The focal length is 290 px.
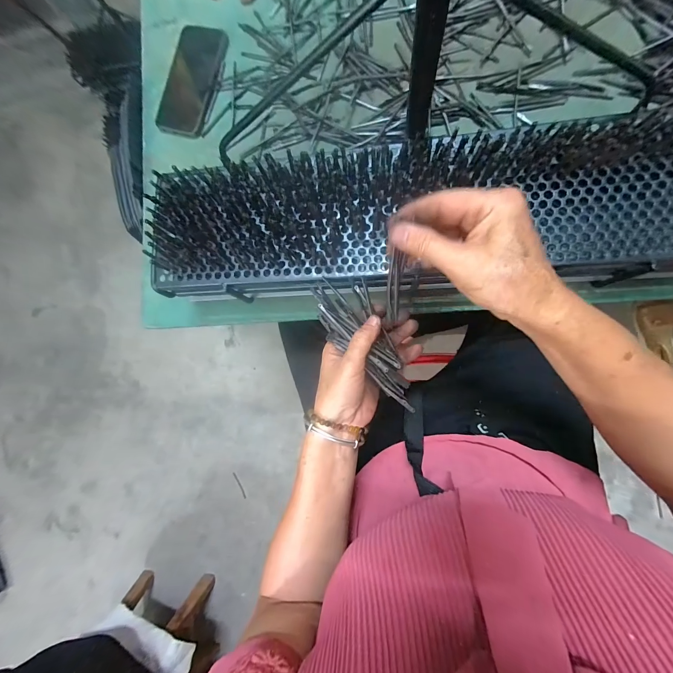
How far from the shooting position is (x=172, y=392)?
1133 millimetres

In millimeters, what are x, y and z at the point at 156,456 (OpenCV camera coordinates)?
(-705, 471, 1148)

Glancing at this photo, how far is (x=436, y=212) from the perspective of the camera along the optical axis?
0.213 m

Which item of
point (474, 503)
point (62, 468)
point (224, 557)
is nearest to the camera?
point (474, 503)

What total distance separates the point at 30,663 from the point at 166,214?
130.2 cm

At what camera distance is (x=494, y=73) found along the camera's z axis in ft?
1.242

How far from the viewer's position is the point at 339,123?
16.22 inches

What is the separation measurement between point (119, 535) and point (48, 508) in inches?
13.15

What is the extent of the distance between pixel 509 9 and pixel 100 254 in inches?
65.03

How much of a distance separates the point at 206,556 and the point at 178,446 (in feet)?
1.361

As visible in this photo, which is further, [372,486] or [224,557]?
[224,557]

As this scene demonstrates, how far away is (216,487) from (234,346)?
533 millimetres

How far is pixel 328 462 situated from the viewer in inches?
11.26

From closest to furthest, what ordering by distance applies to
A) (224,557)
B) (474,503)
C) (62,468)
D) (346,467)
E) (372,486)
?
(474,503), (346,467), (372,486), (224,557), (62,468)

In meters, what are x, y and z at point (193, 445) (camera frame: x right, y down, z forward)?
(-0.541, 0.413, 1.110)

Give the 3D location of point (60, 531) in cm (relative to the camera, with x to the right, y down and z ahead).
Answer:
(-116.2, 82.1, 123.1)

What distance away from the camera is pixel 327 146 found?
40.9cm

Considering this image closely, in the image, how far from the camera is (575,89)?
363mm

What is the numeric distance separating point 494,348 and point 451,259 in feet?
0.927

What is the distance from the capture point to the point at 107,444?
1.155m

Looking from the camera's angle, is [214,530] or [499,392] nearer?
[499,392]

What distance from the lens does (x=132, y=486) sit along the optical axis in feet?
3.924
